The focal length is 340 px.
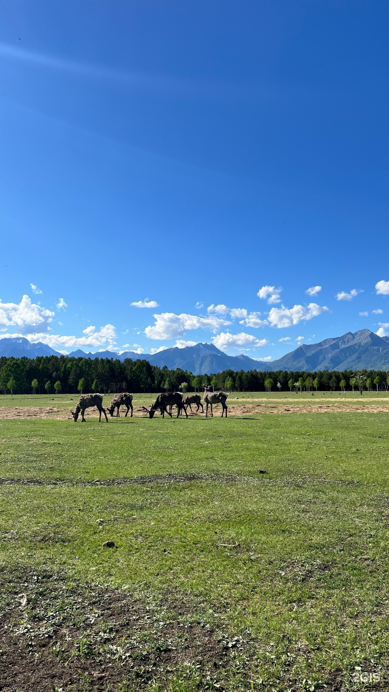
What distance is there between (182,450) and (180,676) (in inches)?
472

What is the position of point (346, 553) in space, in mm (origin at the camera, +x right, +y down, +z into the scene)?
(2916, 3984, 6430)

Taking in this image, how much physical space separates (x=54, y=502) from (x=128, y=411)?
111ft

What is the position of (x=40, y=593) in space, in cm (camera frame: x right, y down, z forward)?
(-243, 389, 528)

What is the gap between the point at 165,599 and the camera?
16.8 ft

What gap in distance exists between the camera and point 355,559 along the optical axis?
625cm

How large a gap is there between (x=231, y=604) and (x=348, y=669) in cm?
167

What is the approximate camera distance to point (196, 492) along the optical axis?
995cm

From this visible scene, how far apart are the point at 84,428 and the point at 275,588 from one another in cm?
2125

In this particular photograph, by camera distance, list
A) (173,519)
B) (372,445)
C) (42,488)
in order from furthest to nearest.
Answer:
(372,445)
(42,488)
(173,519)

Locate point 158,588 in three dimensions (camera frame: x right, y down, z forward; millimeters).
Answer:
(-578, 3887, 5371)

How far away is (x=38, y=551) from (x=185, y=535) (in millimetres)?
2896

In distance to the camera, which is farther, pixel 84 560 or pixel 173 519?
pixel 173 519

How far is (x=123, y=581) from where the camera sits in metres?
5.56

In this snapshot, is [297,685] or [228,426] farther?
[228,426]

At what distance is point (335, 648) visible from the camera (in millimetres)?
4184

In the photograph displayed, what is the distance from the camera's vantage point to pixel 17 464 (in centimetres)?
1300

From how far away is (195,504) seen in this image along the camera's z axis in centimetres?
896

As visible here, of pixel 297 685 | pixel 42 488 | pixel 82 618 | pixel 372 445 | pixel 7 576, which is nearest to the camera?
pixel 297 685

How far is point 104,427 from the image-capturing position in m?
25.0

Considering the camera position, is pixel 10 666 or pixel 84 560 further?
pixel 84 560

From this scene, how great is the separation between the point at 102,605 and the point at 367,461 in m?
11.8

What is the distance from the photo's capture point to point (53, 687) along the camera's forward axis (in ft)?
12.2
